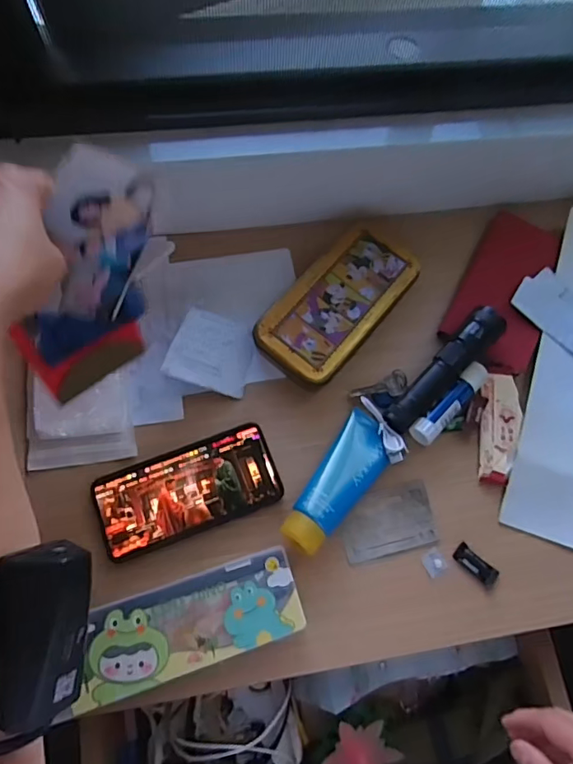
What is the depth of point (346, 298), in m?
0.510
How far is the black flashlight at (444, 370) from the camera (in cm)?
50.2
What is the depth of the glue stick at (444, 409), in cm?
50.6
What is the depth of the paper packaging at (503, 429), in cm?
51.2
